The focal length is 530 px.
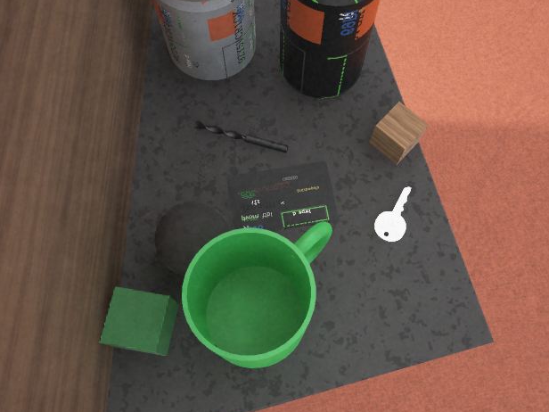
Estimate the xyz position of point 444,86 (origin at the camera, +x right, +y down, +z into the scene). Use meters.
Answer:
(0.498, -0.351, 1.551)

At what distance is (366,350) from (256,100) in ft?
0.766

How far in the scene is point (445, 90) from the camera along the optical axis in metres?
1.547

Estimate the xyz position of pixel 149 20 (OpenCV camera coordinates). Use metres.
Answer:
(-0.114, -0.168, 0.496)

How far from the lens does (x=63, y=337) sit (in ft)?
1.023

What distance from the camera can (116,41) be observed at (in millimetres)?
401

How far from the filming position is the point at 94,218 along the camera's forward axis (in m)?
0.361

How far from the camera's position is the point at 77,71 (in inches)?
12.91

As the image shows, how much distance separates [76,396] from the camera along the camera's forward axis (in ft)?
1.090

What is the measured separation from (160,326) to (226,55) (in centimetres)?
22.5

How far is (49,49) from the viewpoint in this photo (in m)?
0.288

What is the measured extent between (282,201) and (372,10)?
0.162 meters

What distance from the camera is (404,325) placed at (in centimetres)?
41.0

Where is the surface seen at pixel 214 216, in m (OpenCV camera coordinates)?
(-0.044, 0.008, 0.390)

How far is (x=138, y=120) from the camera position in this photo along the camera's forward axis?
46.5cm

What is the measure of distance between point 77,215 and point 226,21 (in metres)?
0.186
